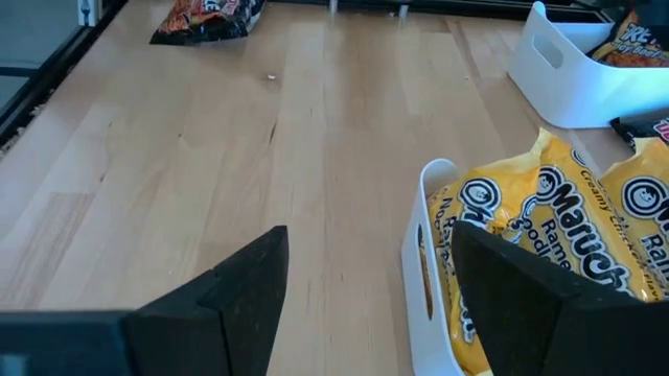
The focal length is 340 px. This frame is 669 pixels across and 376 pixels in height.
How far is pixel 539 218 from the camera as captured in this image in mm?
197

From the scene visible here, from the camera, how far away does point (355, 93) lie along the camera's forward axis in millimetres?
387

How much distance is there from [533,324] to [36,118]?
16.76 inches

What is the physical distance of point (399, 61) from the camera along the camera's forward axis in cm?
43.6

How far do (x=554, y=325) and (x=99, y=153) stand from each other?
354 mm

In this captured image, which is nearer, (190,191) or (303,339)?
(303,339)

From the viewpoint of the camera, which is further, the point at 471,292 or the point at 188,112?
the point at 188,112

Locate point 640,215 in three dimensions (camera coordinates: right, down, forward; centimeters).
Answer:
(16.9, 1.6, 18.7)

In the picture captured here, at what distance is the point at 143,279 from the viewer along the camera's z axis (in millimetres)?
238

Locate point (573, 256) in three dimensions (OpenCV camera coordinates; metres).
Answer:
(0.124, 0.036, 0.176)

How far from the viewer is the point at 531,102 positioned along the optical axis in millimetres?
400

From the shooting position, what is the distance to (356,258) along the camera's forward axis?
0.26m

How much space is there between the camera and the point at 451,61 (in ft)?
1.47

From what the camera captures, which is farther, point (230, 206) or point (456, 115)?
point (456, 115)

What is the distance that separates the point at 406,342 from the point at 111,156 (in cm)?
29.0

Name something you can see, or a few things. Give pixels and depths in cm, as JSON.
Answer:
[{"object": "yellow-packet tray", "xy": [434, 210], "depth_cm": 19.6}]

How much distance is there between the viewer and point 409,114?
372 millimetres

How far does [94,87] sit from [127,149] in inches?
4.31
